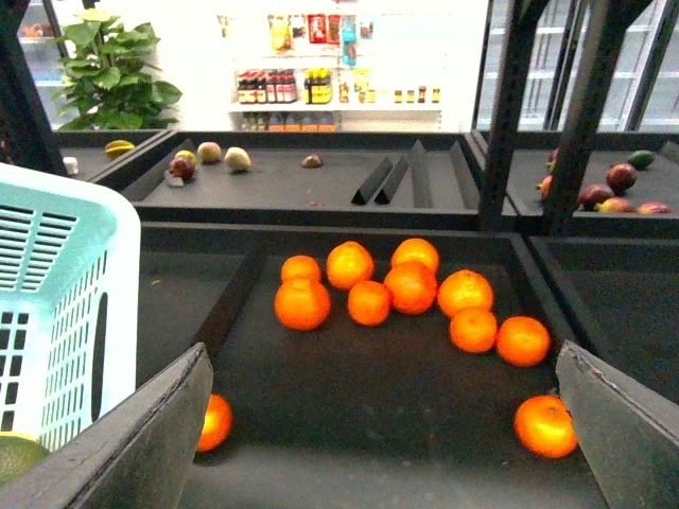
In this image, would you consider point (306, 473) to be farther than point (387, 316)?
No

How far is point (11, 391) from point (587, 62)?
932mm

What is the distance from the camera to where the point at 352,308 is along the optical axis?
2.468ft

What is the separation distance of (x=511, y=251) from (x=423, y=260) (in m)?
0.193

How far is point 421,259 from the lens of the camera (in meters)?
0.830

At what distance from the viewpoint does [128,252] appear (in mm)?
325

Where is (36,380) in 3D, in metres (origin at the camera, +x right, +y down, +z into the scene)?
(-0.297, 0.118, 0.410)

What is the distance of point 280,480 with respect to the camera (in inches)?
20.41

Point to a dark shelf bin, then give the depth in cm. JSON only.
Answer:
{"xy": [351, 423], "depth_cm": 59.0}

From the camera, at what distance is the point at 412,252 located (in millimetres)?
842

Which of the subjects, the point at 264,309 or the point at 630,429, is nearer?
the point at 630,429

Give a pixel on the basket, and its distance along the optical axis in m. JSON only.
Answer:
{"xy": [53, 306], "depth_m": 0.434}

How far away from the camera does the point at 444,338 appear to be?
0.724 meters

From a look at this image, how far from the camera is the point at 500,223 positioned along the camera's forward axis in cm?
90.5

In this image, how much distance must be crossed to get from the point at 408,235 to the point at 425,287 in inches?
6.75

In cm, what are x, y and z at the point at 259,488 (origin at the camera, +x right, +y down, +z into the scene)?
(-9.7, 27.8, 50.9)

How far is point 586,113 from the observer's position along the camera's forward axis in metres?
0.750

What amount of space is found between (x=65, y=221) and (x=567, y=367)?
15.19 inches

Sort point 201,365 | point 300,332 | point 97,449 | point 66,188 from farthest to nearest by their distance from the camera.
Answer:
point 300,332
point 66,188
point 201,365
point 97,449
